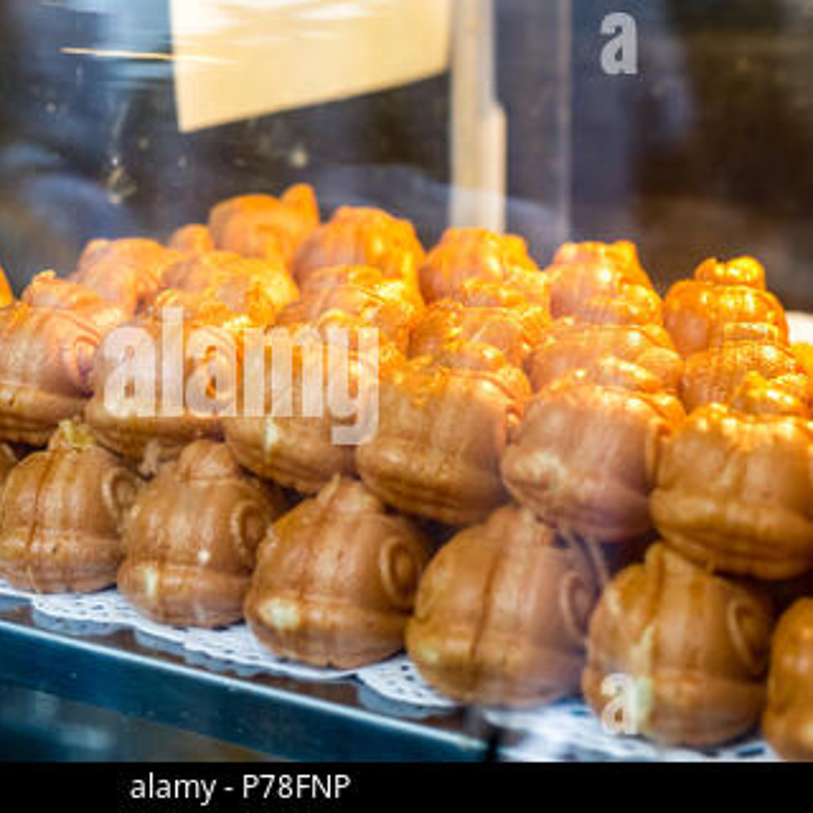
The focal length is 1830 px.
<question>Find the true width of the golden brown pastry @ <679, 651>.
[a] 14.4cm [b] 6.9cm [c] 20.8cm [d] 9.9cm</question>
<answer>b</answer>
